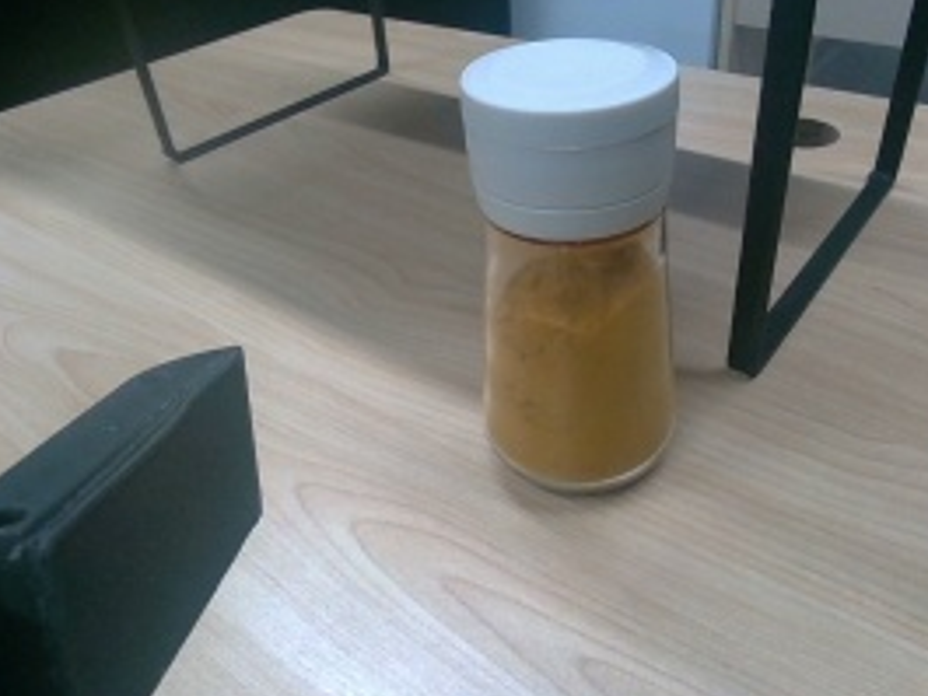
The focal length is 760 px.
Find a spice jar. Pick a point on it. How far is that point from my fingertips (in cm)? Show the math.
Where the fingertips would meet: at (597, 383), depth: about 11.2 cm
Spice jar: at (569, 99), depth: about 20.2 cm
Ahead = object depth - fingertip depth = 20.2 - 11.2 = 9.0 cm
Right of the fingertips: about 0.0 cm
Down from the fingertips: about -6.9 cm
Total distance = sqrt(ahead^2 + right^2 + down^2) = sqrt(9.0^2 + 0.0^2 + (-6.9)^2) = 11.3 cm
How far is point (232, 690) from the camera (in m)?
0.229
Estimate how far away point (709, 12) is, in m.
1.754
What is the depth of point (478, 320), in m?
0.378
